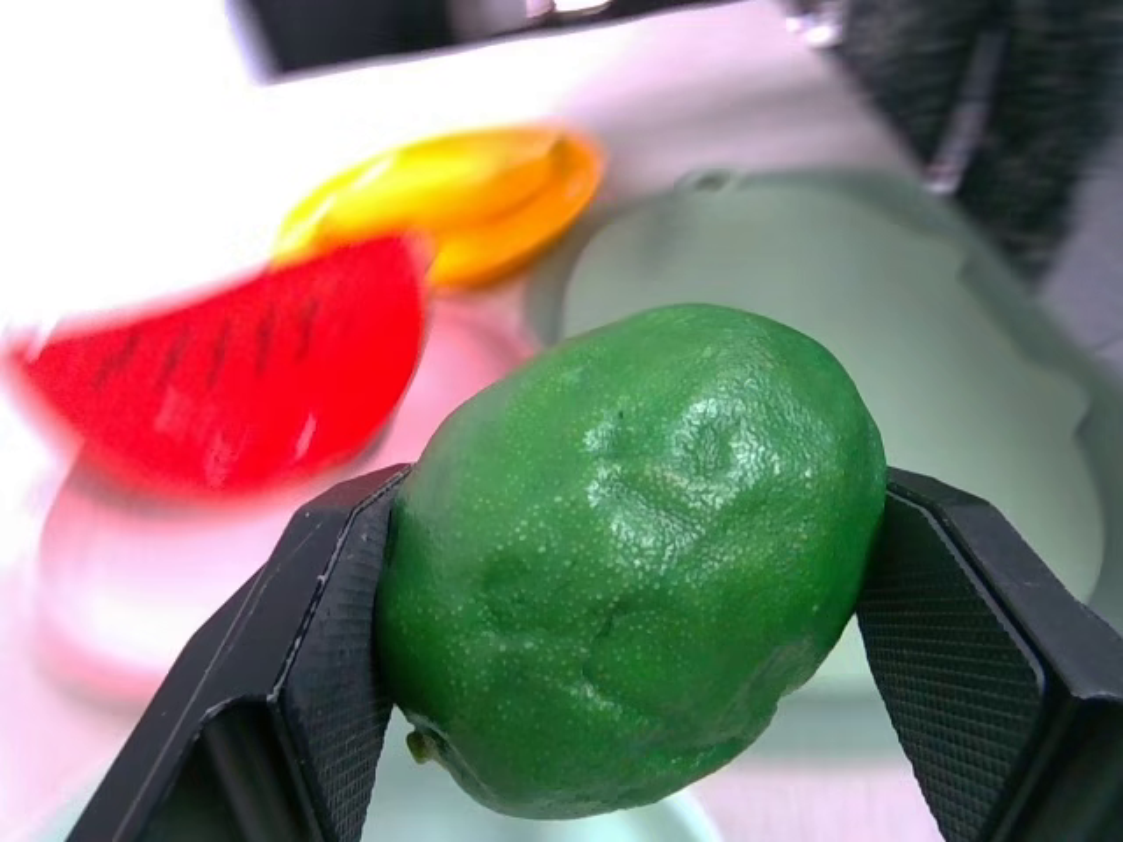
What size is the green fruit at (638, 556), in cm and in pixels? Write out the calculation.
Real span ~ 6.6 cm
Opposite edges: (389, 687), (878, 432)
Apparent span = sqrt((878 - 389)**2 + (687 - 432)**2) = 551 px
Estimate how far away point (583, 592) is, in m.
0.069
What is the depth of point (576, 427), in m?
0.075
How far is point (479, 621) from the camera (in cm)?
7.2
